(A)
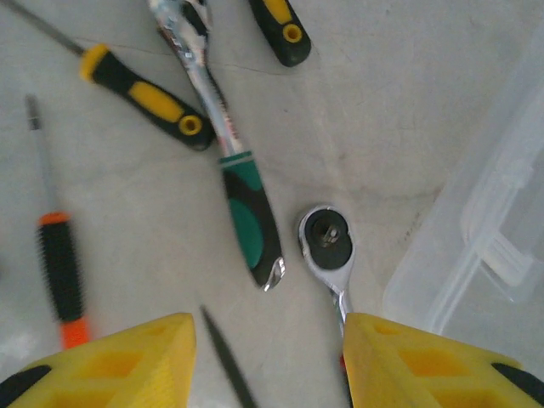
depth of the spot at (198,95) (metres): 0.14
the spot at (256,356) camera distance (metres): 0.17
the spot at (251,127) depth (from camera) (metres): 0.16
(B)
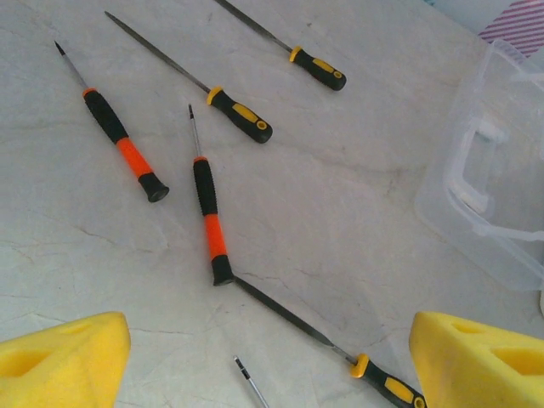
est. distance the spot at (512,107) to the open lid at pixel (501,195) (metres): 0.16
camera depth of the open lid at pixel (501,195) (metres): 0.37
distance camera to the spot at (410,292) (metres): 0.28
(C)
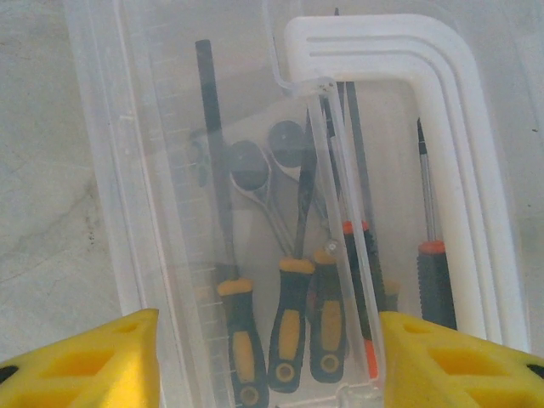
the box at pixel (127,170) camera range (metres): 0.21
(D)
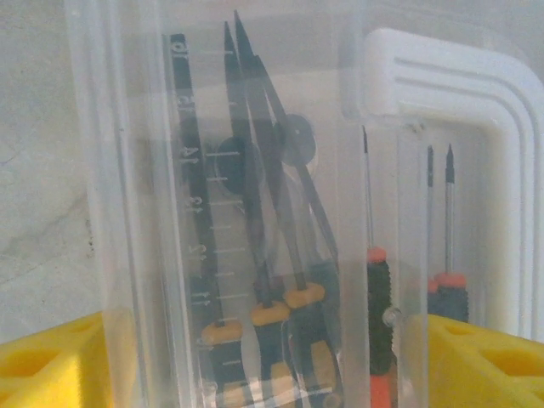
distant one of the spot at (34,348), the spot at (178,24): spot at (178,24)
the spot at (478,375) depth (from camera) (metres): 0.06
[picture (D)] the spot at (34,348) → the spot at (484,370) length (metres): 0.09
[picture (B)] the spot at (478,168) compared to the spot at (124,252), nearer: spot at (124,252)
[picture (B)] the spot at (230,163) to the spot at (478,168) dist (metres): 0.29
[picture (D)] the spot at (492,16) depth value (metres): 0.21
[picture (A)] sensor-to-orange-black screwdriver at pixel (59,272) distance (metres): 0.14
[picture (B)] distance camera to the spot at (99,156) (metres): 0.23
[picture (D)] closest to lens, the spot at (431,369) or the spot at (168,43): spot at (431,369)
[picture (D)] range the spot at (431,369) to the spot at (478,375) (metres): 0.02
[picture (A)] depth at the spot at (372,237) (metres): 0.18
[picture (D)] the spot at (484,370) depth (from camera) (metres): 0.06
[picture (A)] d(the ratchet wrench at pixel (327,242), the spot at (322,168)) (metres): 0.04
